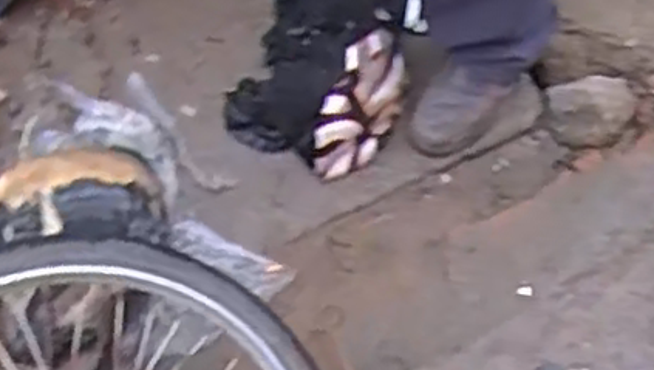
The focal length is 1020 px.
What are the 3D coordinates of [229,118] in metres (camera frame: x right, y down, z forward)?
(-0.134, -0.092, 1.414)

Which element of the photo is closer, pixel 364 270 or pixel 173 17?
pixel 364 270

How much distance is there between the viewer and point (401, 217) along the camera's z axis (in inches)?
54.06

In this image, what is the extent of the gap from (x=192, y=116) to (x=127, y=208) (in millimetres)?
228

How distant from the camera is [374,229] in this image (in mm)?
1368

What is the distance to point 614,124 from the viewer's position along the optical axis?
1375 mm

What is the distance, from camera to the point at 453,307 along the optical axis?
1.329m

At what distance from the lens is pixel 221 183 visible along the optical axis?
1.389 meters

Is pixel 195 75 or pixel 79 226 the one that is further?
pixel 195 75

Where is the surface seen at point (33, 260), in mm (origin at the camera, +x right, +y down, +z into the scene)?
(-301, 78, 1057)

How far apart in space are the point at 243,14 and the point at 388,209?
35.6 cm

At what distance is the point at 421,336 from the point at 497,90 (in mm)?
349

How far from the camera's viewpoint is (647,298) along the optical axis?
1.297 metres

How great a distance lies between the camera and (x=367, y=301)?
4.368 feet

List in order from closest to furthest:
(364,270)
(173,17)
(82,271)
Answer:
(82,271) < (364,270) < (173,17)

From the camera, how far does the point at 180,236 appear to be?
1.314 metres

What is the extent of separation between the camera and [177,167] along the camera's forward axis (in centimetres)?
139.7

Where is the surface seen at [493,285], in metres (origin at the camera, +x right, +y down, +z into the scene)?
(0.219, 0.132, 1.336)

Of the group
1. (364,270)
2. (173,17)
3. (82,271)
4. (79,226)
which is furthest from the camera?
(173,17)

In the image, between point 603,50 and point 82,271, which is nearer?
point 82,271

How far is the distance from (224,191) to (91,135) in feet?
0.637

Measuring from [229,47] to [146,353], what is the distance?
497mm

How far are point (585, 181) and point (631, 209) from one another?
0.234 feet
